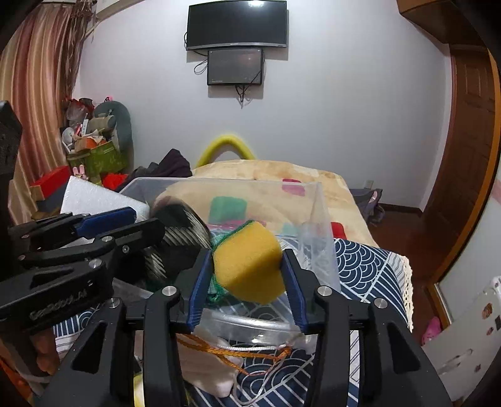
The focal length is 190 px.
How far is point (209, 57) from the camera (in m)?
1.04
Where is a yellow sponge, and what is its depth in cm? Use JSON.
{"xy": [247, 259], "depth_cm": 10.3}
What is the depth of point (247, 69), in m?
1.08
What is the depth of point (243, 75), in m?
1.11
